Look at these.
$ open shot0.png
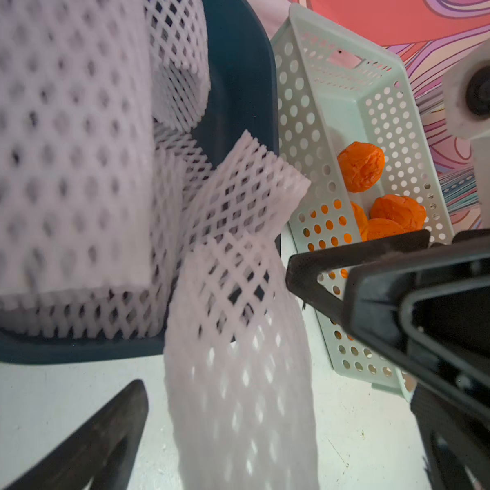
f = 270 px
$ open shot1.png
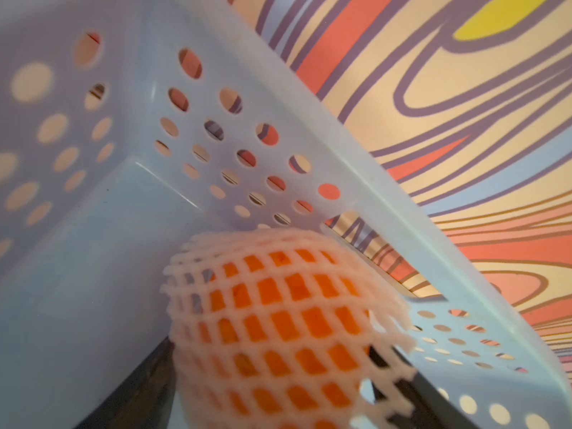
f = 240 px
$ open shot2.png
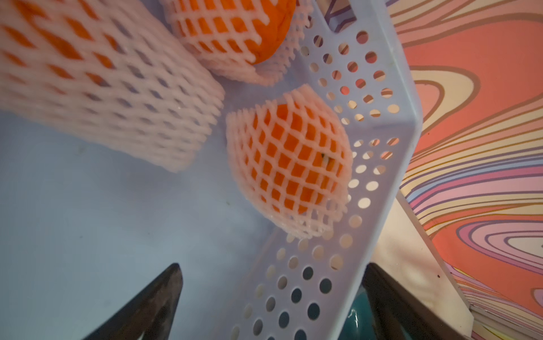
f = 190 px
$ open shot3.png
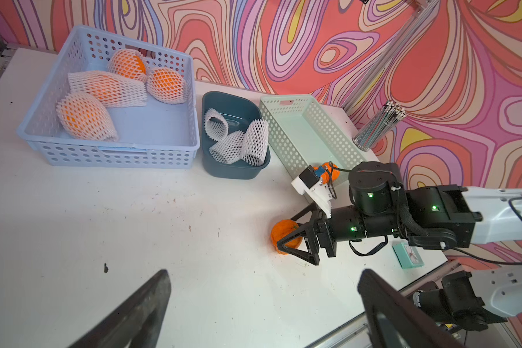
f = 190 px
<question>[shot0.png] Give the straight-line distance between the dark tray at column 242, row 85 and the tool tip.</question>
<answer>Distance is 235 mm.</answer>
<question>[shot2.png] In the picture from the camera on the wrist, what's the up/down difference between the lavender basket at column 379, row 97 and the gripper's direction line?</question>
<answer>Should be 66 mm up.</answer>
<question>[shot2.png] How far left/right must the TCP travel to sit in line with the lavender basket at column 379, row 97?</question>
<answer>That's 88 mm right.</answer>
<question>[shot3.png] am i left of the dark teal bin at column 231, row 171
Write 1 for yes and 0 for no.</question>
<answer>0</answer>
